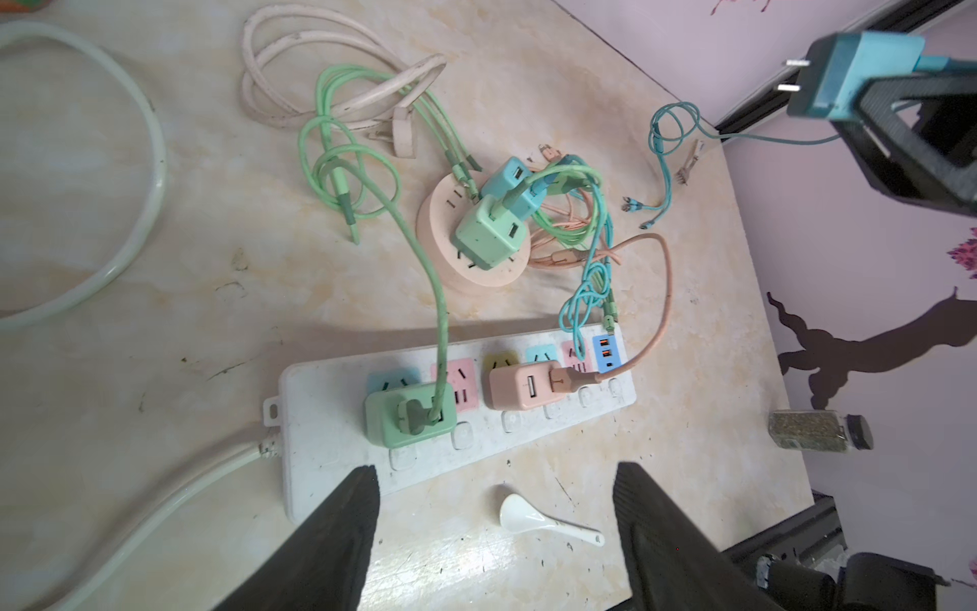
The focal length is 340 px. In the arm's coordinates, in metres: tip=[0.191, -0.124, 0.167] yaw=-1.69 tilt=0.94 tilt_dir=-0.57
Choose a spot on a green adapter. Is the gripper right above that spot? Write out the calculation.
Green adapter: pixel (410, 419)
Spot straight below the gripper: (363, 452)
Error right in the picture ~ -0.001 m
Error up in the picture ~ 0.018 m
Picture right, in the arm's axes = (cos(yaw), sin(yaw)) = (cos(-1.69), sin(-1.69)) = (-0.119, -0.993)
Picture up, in the arm's axes = (-sin(yaw), cos(yaw)) = (0.993, -0.119)
Move = error right * picture right + error up * picture up = -0.001 * (-0.119, -0.993) + 0.018 * (0.993, -0.119) = (0.018, -0.001) m
New position = tip + move = (0.191, -0.124) + (0.018, -0.001) = (0.209, -0.125) m
Length of the move = sqrt(0.018**2 + (-0.001)**2) = 0.018 m
Lined up (within 0.02 m)? 0.018 < 0.02, so yes
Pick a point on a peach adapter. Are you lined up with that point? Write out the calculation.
Peach adapter: pixel (522, 393)
Spot straight below the gripper: (363, 452)
Error right in the picture ~ 0.078 m
Error up in the picture ~ 0.032 m
Picture right, in the arm's axes = (cos(yaw), sin(yaw)) = (cos(-1.69), sin(-1.69)) = (-0.119, -0.993)
Picture up, in the arm's axes = (-sin(yaw), cos(yaw)) = (0.993, -0.119)
Move = error right * picture right + error up * picture up = 0.078 * (-0.119, -0.993) + 0.032 * (0.993, -0.119) = (0.022, -0.081) m
New position = tip + move = (0.191, -0.124) + (0.022, -0.081) = (0.213, -0.205) m
Length of the move = sqrt(0.022**2 + (-0.081)**2) = 0.084 m
Lined up (within 0.02 m)? 0.084 >= 0.02, so no
